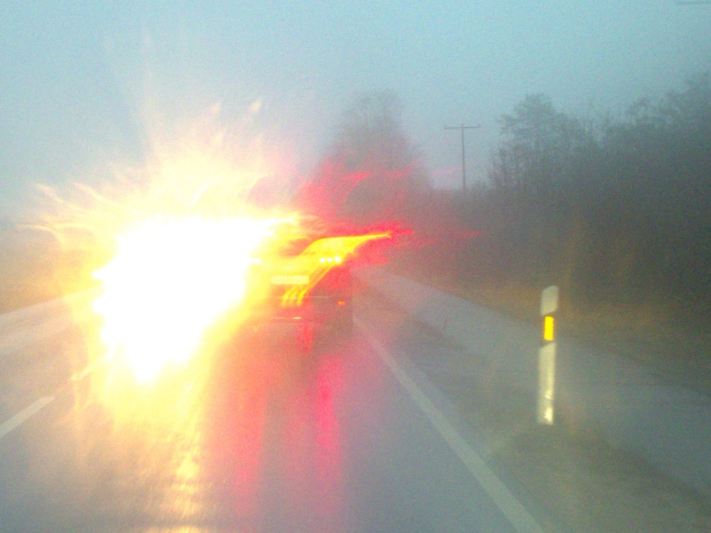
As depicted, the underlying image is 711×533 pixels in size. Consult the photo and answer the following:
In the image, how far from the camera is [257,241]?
2450 cm

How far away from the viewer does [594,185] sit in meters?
35.9

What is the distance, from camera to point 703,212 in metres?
28.9

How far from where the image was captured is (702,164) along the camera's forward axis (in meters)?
30.1

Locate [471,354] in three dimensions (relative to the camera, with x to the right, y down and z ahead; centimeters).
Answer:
(91, 69, 1450)

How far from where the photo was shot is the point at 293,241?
24229 mm

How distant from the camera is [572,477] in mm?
11896

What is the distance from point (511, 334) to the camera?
571 inches

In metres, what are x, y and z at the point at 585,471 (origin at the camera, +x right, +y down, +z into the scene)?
(1.60, 1.42, 12.87)

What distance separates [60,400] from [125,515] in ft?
21.8

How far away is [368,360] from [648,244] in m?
10.2

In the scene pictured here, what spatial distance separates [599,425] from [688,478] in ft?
8.48

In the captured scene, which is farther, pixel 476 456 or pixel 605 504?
pixel 476 456

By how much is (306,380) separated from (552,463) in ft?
38.4

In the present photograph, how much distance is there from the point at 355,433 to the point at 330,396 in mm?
590

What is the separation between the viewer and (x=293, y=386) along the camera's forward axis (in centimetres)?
2433

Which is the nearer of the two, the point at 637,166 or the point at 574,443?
the point at 574,443

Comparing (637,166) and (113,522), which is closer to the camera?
(113,522)

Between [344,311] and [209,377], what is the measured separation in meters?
1.99

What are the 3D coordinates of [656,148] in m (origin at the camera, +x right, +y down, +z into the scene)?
(5.59, -2.18, 34.19)

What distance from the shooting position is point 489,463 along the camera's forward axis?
1210cm

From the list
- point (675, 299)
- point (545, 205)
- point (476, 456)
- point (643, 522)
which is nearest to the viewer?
point (643, 522)

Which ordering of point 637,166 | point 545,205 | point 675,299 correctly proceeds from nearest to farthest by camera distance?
point 675,299 → point 637,166 → point 545,205
